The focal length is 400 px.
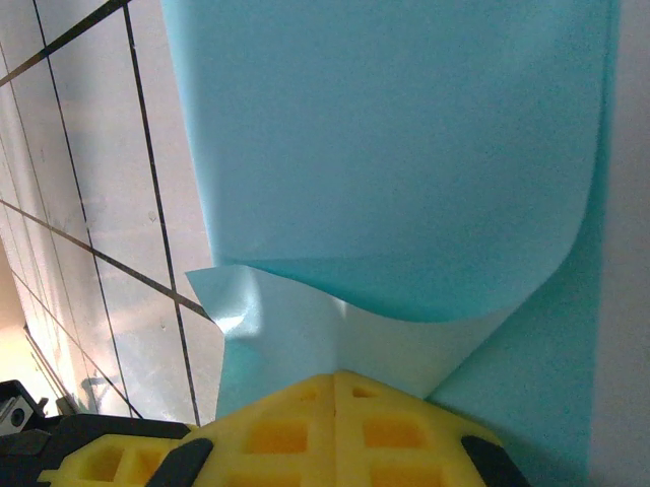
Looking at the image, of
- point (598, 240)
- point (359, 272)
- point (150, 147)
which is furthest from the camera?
point (150, 147)

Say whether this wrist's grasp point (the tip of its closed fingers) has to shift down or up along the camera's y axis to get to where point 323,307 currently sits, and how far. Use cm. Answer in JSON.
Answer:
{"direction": "up", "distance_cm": 2.1}

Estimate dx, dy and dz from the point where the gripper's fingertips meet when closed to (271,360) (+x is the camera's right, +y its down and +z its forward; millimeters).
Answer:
(-16, -4, 16)

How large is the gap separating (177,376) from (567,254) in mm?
164

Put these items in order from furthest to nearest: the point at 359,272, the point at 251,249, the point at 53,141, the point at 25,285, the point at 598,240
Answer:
the point at 25,285
the point at 53,141
the point at 251,249
the point at 359,272
the point at 598,240

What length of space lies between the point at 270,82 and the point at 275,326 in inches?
2.29

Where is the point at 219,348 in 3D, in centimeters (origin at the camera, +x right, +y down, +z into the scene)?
(-3.6, 3.4, 13.6)

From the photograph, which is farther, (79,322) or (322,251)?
(79,322)

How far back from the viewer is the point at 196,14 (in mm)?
98

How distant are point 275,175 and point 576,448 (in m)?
0.074

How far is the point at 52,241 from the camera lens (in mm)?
292

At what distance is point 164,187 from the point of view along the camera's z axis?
135mm

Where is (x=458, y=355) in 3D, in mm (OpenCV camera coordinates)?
(23, 18, 68)

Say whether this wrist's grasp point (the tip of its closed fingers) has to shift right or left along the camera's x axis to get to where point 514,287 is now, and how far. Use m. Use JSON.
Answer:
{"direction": "right", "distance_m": 0.026}

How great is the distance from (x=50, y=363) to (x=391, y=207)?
561mm

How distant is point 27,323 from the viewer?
547 mm

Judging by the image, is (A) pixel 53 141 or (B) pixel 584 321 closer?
(B) pixel 584 321

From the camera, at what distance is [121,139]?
0.496 ft

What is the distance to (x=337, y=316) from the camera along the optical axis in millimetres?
86

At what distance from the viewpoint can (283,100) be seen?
83 millimetres

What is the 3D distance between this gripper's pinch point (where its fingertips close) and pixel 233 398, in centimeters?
4.2

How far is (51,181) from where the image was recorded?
0.248m

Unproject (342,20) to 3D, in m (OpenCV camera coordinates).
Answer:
(0.003, -0.039, 0.069)

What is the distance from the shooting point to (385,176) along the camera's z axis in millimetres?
70

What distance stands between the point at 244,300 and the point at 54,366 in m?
0.484

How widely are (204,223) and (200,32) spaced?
0.169 ft

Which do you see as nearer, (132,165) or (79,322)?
(132,165)
